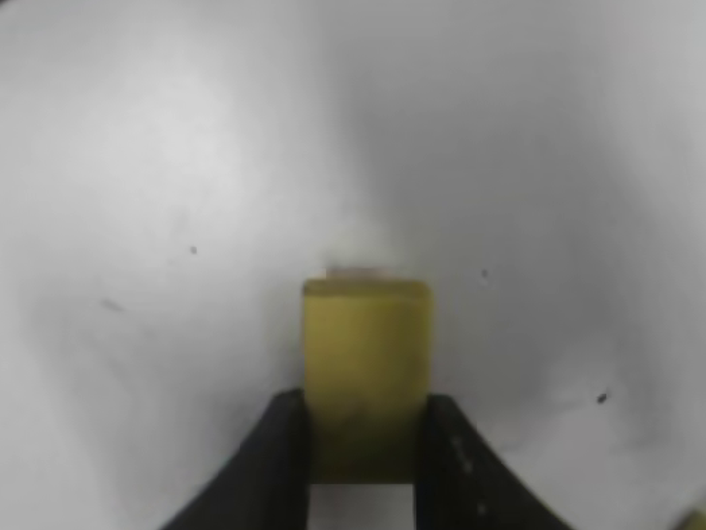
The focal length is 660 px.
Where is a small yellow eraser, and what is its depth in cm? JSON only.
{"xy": [368, 358], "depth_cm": 11.7}
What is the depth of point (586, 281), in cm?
13.3
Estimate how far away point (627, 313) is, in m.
0.135
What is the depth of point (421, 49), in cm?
12.1
